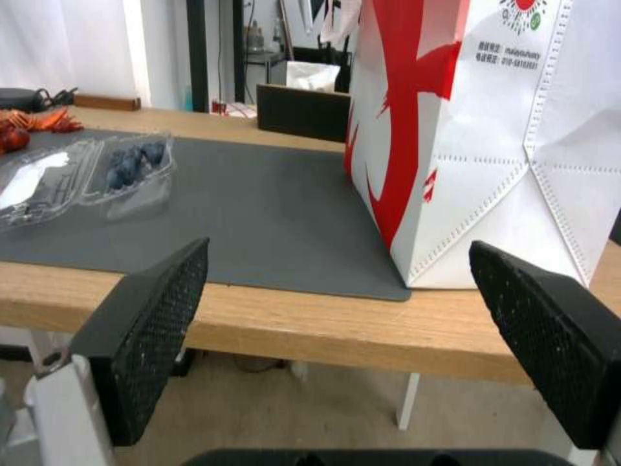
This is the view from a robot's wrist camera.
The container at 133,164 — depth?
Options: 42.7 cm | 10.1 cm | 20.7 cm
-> 42.7 cm
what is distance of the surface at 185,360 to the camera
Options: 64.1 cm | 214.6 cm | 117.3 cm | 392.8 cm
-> 117.3 cm
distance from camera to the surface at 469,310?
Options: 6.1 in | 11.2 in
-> 11.2 in
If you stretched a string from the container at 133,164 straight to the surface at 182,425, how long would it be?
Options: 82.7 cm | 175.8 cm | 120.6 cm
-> 82.7 cm
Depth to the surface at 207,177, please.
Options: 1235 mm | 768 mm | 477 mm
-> 477 mm
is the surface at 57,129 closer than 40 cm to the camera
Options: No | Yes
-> No
